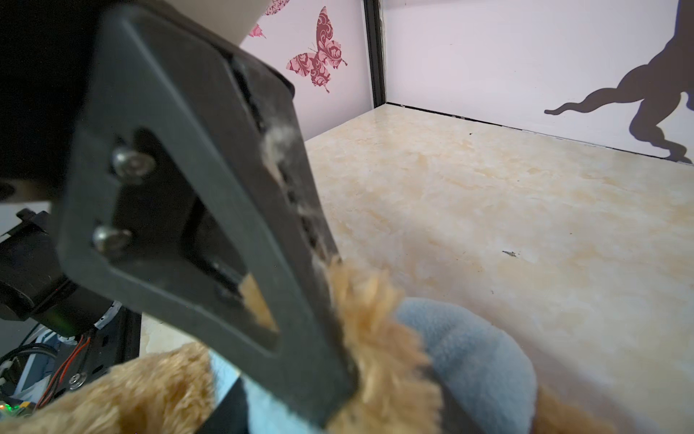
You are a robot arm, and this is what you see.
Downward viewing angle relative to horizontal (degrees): 39°
